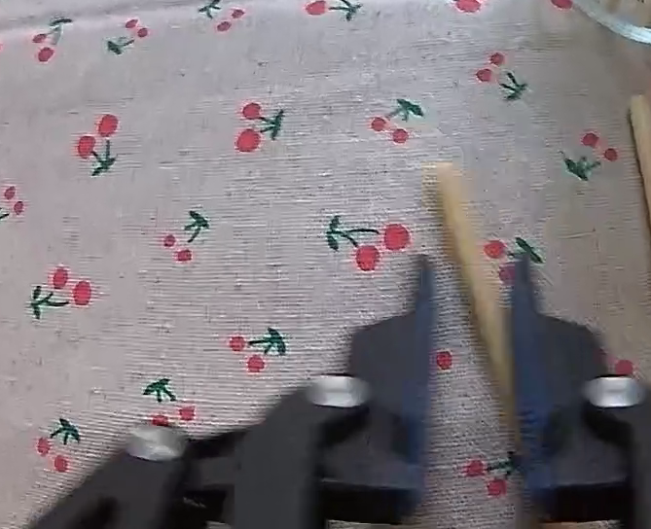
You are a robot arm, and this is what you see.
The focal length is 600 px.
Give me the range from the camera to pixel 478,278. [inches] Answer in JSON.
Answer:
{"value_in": 5.1}
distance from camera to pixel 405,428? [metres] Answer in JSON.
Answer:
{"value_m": 0.080}
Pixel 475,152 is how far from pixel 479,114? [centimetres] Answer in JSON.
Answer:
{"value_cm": 1.1}
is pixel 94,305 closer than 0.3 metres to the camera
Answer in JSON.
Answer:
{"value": true}
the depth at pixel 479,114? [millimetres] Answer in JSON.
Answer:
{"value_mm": 140}
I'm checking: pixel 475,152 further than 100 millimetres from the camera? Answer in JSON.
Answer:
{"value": true}
